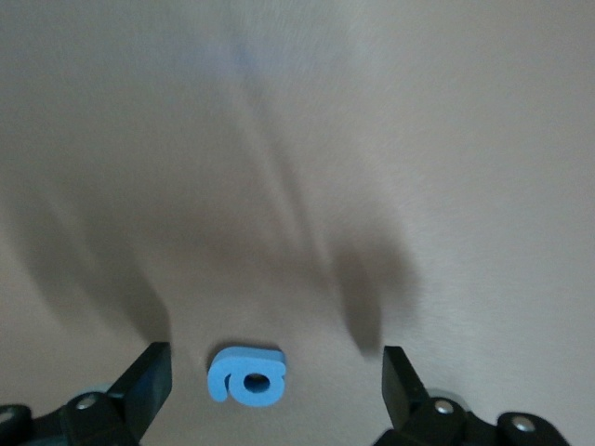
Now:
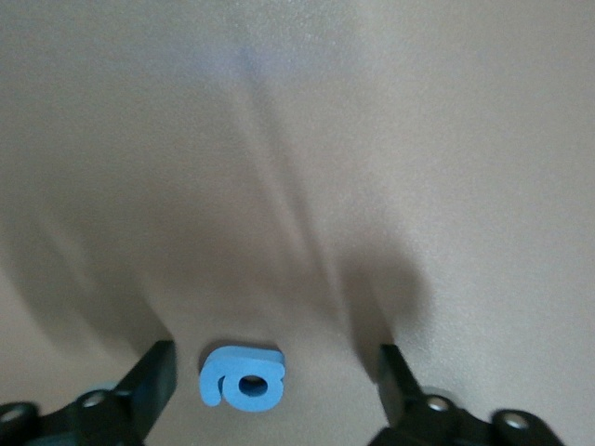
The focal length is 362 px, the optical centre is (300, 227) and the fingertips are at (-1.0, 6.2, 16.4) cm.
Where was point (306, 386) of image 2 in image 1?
[305, 383]
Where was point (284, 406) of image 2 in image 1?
[285, 401]
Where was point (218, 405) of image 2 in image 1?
[224, 401]
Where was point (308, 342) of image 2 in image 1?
[307, 342]
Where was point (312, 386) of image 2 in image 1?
[311, 383]
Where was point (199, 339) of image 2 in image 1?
[207, 340]
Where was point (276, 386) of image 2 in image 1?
[278, 383]
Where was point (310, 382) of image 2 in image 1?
[310, 379]
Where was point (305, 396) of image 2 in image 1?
[304, 392]
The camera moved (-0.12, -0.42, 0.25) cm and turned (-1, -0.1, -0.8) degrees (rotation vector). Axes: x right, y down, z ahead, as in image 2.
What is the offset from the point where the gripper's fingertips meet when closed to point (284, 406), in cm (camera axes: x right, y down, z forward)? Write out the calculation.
In image 1: (285, 401)
Lens distortion: small
With the camera's turn undone = (285, 401) rotated by (1, 0.1, 0.8) degrees = (283, 393)
Parallax in y = 393 − 406 = -13 px
Pixels from centre = 393 − 227 = 166 px
Depth = (focal length × move down − pixels from centre × move ahead) / parallax = (362 × (-0.42) − 166 × 0.25) / (-13) = (-152.04 − 41.5) / (-13) = -193.54 / (-13) = 14.9 cm
Right of the camera = (x − centre x) × depth / focal length = (284 − 300) × 14.9 / 362 = -0.7 cm
Down from the camera = (y − centre y) × depth / focal length = (406 − 227) × 14.9 / 362 = 7.4 cm
From the fingertips = (right, down, depth) − fingertips = (-0.7, 7.4, 14.9) − (-1.0, 6.2, 16.4) = (0.3, 1.2, -1.5) cm
Would the fingertips close on that exact spot? maybe
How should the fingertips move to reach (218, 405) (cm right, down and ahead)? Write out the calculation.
In image 1: (224, 401)
Lens distortion: small
With the camera's turn undone = (224, 401) rotated by (1, 0.1, 0.8) degrees = (223, 392)
Parallax in y = 392 − 405 = -13 px
Pixels from centre = 392 − 227 = 165 px
Depth = (focal length × move down − pixels from centre × move ahead) / parallax = (362 × (-0.42) − 165 × 0.25) / (-13) = (-152.04 − 41.25) / (-13) = -193.29 / (-13) = 14.9 cm
Right of the camera = (x − centre x) × depth / focal length = (218 − 300) × 14.9 / 362 = -3.4 cm
Down from the camera = (y − centre y) × depth / focal length = (405 − 227) × 14.9 / 362 = 7.3 cm
From the fingertips = (right, down, depth) − fingertips = (-3.4, 7.3, 14.9) − (-1.0, 6.2, 16.4) = (-2.4, 1.1, -1.5) cm
Would the fingertips close on that exact spot? maybe
